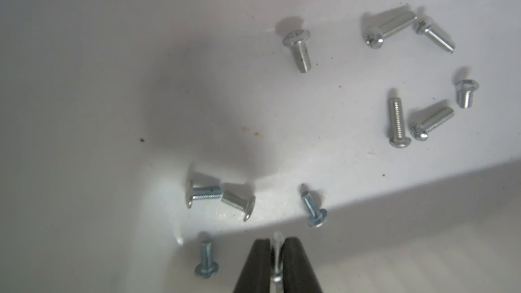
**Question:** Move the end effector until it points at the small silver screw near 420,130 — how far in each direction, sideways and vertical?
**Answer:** right: 0.067m; up: 0.033m

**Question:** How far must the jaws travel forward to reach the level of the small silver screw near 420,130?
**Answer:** approx. 0.035m

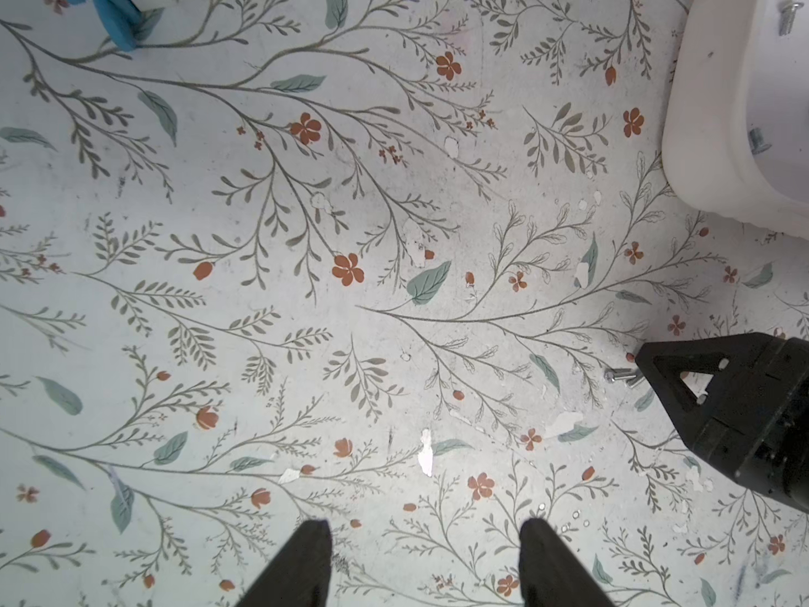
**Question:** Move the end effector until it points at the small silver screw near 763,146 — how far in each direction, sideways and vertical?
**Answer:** right: 0.230m; up: 0.078m

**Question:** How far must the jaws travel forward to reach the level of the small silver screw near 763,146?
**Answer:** approx. 0.219m

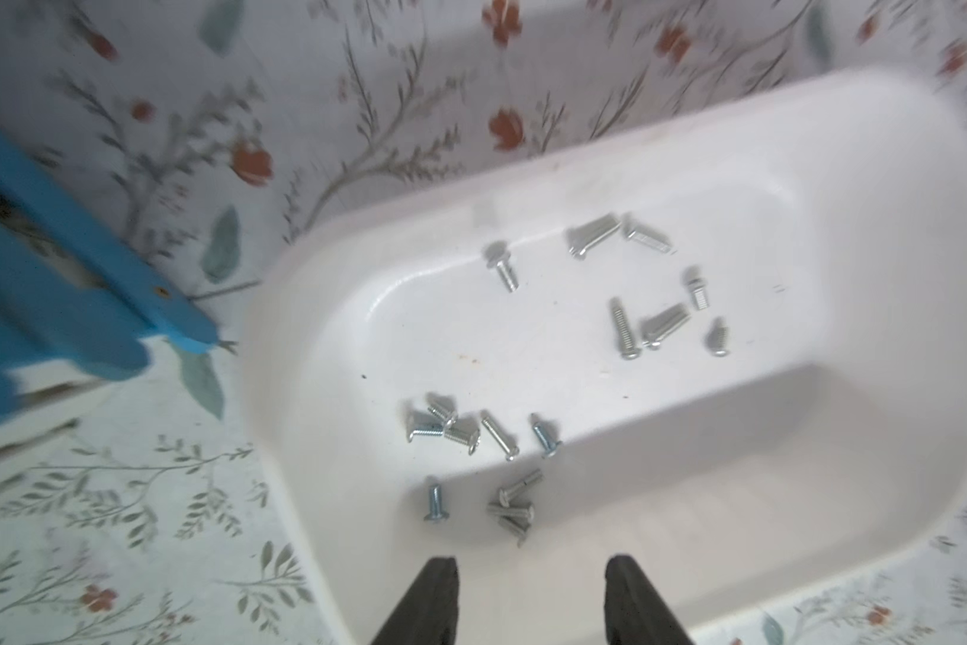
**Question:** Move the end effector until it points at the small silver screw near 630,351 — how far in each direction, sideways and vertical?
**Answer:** right: 0.041m; up: 0.009m

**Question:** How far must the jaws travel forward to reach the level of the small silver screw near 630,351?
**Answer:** approx. 0.096m

